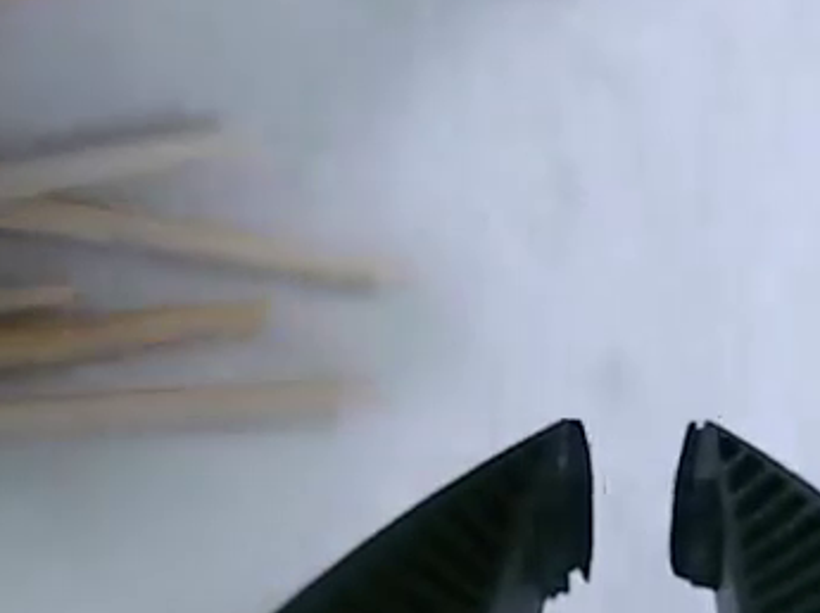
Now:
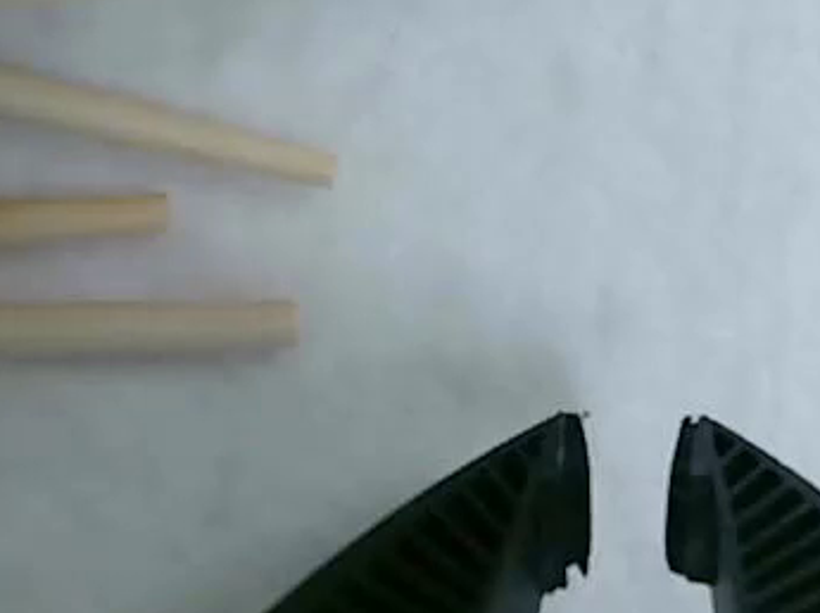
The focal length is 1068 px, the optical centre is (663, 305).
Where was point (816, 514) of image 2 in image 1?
on the gripper
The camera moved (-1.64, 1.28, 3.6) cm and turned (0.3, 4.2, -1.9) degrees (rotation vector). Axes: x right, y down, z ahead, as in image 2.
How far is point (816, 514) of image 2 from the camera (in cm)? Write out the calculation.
Match in image 1: it moves with the camera, so can't triangulate
Estimated depth ≈ 11.6 cm
